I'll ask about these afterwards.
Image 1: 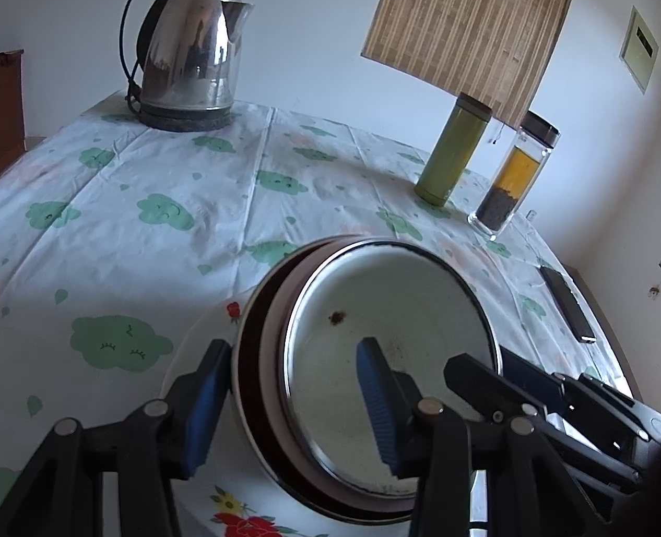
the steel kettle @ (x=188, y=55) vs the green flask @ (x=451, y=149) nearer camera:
the steel kettle
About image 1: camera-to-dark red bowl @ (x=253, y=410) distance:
9cm
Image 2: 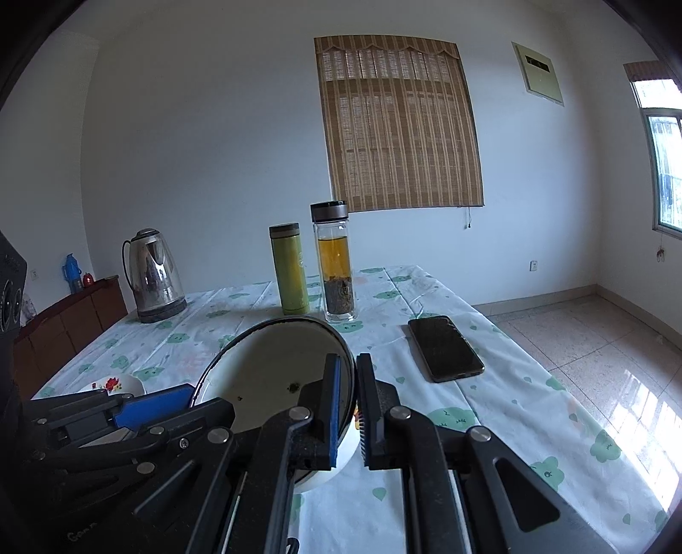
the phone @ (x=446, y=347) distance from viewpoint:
35cm
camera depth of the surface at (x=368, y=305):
54cm
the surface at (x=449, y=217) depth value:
179cm
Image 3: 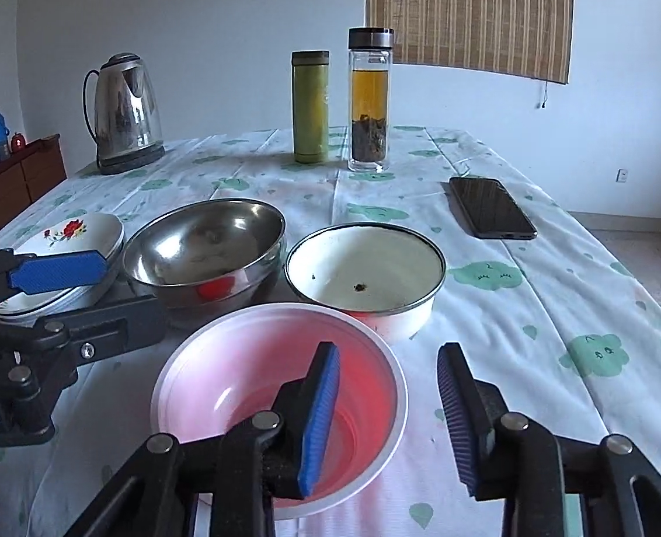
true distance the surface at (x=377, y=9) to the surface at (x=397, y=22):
13cm
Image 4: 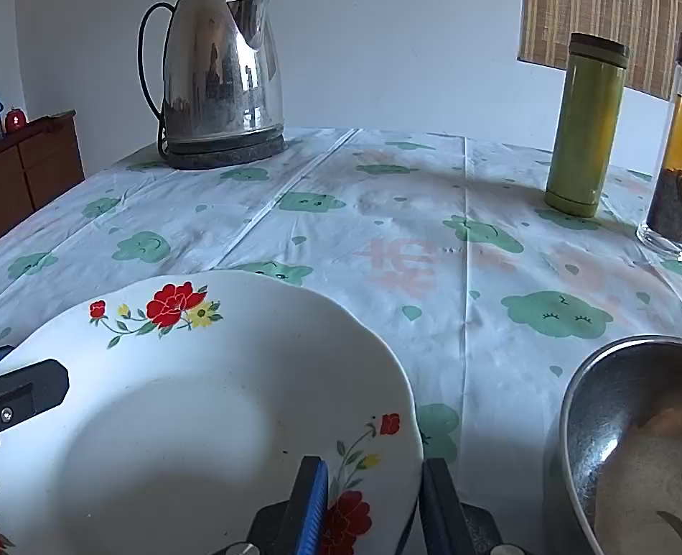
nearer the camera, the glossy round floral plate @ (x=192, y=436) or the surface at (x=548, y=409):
the glossy round floral plate @ (x=192, y=436)
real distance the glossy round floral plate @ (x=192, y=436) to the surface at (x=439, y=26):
170cm
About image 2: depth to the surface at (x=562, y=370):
116cm
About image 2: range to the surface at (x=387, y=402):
9cm
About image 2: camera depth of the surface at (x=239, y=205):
169cm
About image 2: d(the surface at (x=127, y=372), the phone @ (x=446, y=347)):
55cm
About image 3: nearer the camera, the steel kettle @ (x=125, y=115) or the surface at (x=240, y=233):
the surface at (x=240, y=233)
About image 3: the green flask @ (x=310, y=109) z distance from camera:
53cm
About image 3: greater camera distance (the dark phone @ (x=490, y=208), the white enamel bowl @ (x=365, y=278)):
the dark phone
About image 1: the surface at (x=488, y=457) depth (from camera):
7cm
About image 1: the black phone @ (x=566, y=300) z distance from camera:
43cm
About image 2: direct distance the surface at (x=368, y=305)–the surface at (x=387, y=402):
46cm
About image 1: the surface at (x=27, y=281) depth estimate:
16cm
